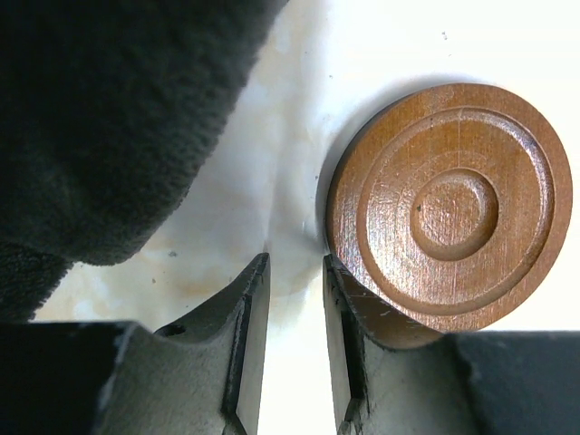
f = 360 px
Prompt: Relative to the hand, does the wooden disc located at (449, 206) fall on the left or right?
Response: Right, no doubt.

Prompt: how far do the fingers have to go forward to get to the wooden disc located at (449, 206)
Response: 2.1 cm more.

